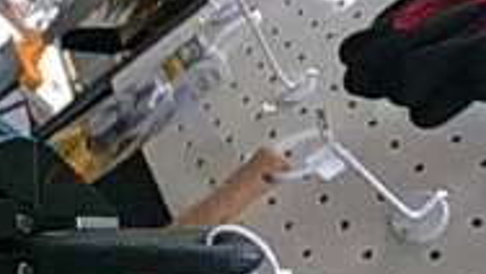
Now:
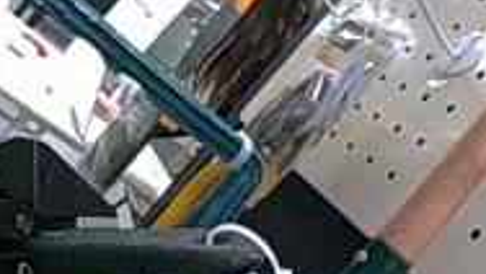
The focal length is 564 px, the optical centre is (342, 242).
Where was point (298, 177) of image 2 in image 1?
[142, 156]
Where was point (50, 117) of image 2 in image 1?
out of view
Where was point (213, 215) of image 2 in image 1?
hidden
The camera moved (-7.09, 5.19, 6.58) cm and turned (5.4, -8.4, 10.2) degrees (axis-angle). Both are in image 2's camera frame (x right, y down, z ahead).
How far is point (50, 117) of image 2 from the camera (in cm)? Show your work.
Match in image 1: out of view, so can't triangulate
Depth by eye: about 125.5 cm
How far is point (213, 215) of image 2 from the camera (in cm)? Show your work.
Match in image 1: hidden, so can't triangulate
Depth by eye: about 25.0 cm
